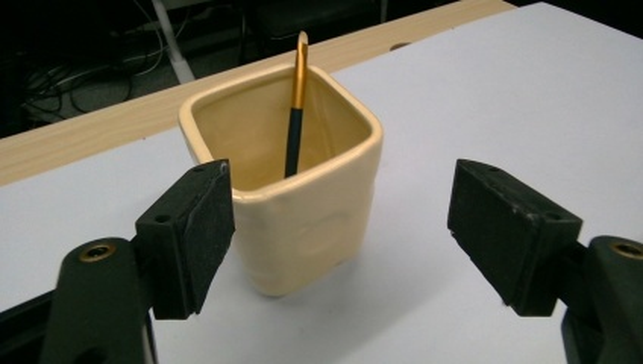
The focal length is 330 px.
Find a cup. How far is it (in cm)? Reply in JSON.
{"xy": [302, 213], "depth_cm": 14.7}
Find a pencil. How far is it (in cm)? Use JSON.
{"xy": [293, 146], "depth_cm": 19.2}
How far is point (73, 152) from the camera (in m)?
0.330
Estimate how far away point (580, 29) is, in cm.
44.7
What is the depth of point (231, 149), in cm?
20.4
